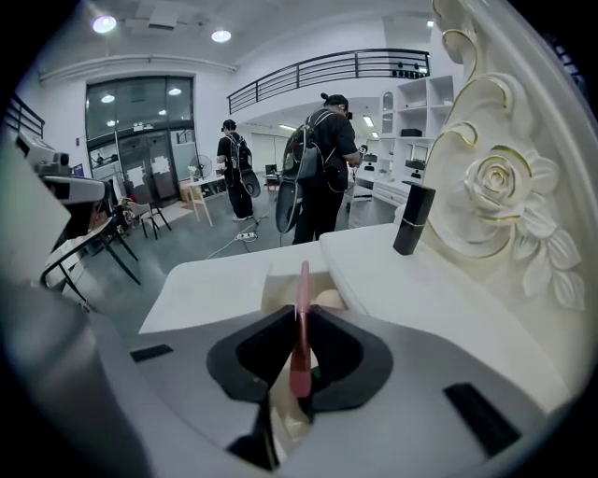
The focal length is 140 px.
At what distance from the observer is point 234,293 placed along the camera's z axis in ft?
0.651

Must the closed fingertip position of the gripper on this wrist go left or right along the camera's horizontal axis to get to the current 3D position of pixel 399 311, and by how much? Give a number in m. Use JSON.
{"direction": "right", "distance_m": 0.076}

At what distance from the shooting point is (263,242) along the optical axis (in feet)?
6.255

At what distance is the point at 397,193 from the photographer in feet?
3.502

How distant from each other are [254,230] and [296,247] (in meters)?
2.029

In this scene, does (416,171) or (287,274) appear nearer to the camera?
(287,274)

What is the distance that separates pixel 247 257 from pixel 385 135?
6.477 feet

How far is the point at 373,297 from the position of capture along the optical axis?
0.312 ft

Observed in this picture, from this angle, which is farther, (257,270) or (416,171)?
(416,171)

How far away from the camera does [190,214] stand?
280.3 cm

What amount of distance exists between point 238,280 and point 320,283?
0.147m

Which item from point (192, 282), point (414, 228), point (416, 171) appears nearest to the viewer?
point (414, 228)

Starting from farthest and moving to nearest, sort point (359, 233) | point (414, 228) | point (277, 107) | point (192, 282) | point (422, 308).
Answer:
1. point (277, 107)
2. point (192, 282)
3. point (359, 233)
4. point (414, 228)
5. point (422, 308)

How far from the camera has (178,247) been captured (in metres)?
1.732

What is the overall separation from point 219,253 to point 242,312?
5.915 ft

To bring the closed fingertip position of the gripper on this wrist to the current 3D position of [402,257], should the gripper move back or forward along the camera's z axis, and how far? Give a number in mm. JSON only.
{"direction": "forward", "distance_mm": 26}

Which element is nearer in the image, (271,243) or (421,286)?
(421,286)

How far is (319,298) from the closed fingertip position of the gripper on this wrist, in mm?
36

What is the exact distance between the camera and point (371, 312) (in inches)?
3.33

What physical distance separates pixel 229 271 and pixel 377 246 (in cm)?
24.3

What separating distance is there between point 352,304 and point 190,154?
5.560 m

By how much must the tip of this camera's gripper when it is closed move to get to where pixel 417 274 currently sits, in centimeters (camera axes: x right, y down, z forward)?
(11.6, -1.9, 0.4)

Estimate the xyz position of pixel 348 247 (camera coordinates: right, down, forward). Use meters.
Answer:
(0.051, 0.011, 0.149)

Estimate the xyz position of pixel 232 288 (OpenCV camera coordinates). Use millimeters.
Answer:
(-113, 81, 208)

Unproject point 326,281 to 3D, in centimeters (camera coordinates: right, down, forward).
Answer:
(2.7, 4.9, 15.2)

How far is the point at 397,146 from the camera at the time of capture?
1.242m

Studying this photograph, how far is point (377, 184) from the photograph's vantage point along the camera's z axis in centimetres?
127.5
